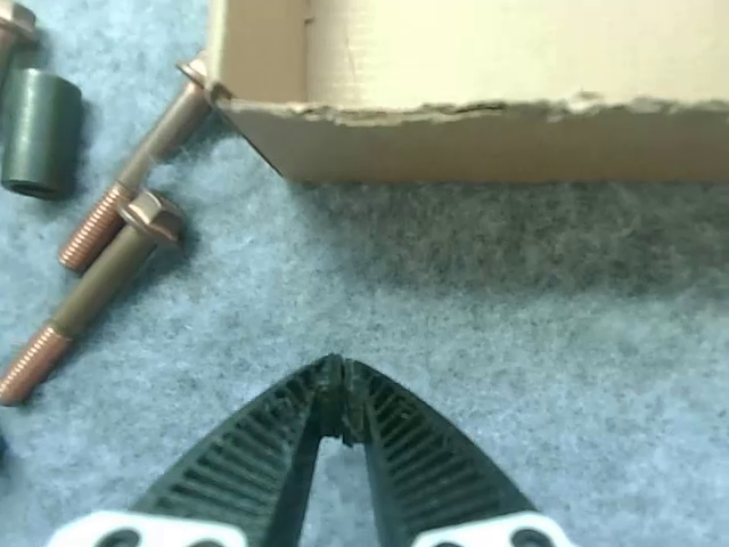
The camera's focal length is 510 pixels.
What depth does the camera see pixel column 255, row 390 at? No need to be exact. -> approx. 14 centimetres
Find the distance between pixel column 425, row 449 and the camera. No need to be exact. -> approx. 10 centimetres
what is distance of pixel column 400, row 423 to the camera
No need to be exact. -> approx. 10 centimetres
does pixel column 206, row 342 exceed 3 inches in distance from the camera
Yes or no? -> yes
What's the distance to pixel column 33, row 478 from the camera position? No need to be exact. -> approx. 15 centimetres
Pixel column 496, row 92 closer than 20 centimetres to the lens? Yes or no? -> yes
